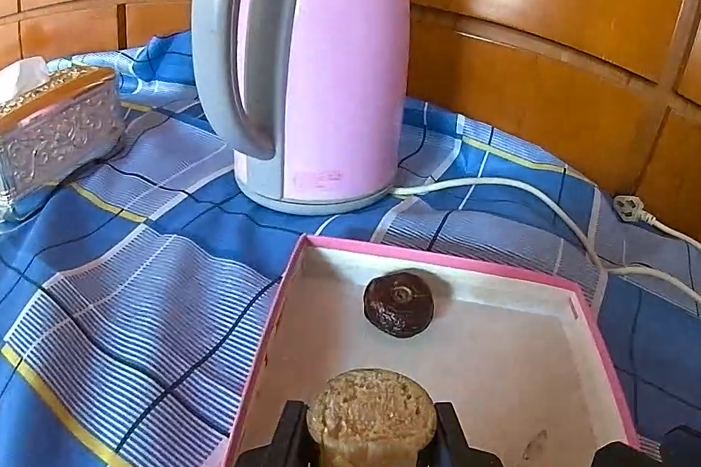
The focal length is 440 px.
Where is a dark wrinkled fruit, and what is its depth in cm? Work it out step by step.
Position in the image: (400, 305)
Edge pixels: (363, 312), (433, 299)
Apparent size = √((433 - 363)² + (312 - 299)²) = 71 px
Actual size ≈ 4.1 cm
Depth = focal length · actual size / apparent size = 440 · 4.1 / 71 = 25.4 cm
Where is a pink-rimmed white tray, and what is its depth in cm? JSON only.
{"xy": [549, 365], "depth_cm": 24.8}
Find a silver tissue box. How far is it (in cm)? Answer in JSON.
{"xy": [35, 137], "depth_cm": 28.3}
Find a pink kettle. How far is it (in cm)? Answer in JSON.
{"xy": [313, 51], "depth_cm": 25.1}
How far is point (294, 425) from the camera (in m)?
0.102
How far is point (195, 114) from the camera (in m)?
0.458
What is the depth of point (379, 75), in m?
0.283
